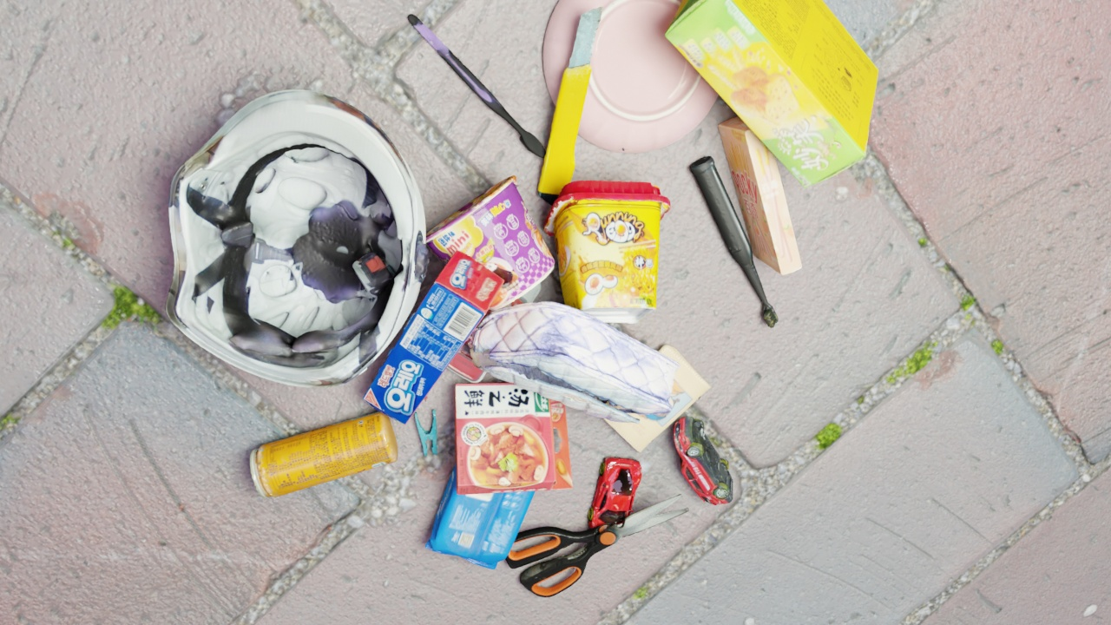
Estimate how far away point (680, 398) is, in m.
0.908
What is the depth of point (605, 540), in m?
0.938
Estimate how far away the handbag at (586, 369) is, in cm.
80.9
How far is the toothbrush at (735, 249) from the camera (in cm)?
87.9
